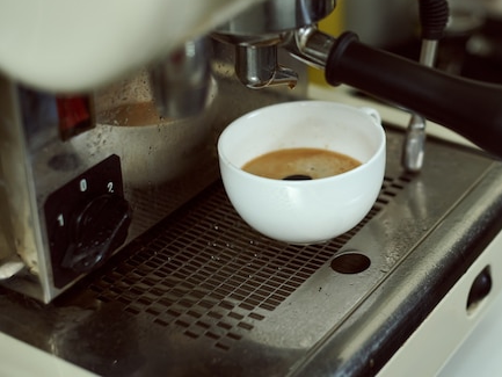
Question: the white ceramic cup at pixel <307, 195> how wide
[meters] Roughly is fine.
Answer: 0.08 m

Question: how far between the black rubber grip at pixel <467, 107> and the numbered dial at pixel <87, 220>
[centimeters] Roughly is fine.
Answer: 19 cm

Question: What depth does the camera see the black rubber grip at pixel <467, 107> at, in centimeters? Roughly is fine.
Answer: 65 cm

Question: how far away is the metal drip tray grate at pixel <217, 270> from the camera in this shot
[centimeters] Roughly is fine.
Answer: 73 cm

